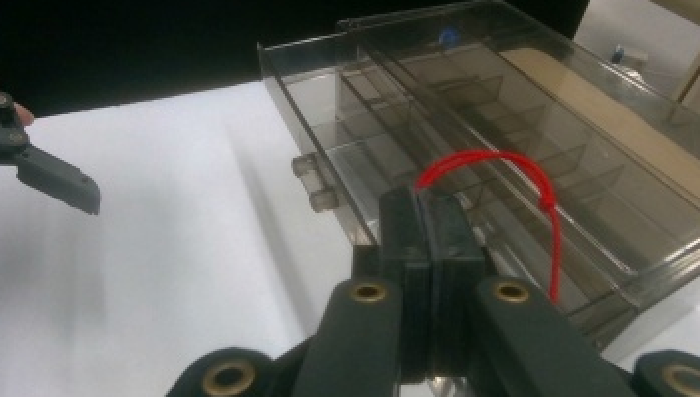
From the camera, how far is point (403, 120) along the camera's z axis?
25.2 centimetres

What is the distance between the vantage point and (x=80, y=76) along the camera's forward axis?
0.661m

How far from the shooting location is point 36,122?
1.200 feet

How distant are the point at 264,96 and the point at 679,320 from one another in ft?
1.160

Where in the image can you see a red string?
(547, 196)

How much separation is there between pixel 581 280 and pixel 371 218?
0.161 metres

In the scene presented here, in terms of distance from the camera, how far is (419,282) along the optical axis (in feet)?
0.263

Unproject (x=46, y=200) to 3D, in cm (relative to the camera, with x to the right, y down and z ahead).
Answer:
(-20.8, 0.1, 31.0)

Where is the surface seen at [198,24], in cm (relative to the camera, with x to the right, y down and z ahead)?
(-23.2, -26.7, 67.6)

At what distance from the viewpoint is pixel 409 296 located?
80 mm

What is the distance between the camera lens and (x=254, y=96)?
39.7 centimetres

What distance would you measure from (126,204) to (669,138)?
0.338m

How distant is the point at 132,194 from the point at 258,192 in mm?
87

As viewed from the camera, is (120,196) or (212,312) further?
(120,196)

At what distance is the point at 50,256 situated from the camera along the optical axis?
0.279m

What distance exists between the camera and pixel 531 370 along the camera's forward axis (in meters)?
0.053

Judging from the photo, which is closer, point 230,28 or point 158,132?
point 158,132

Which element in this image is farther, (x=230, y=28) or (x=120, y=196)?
(x=230, y=28)
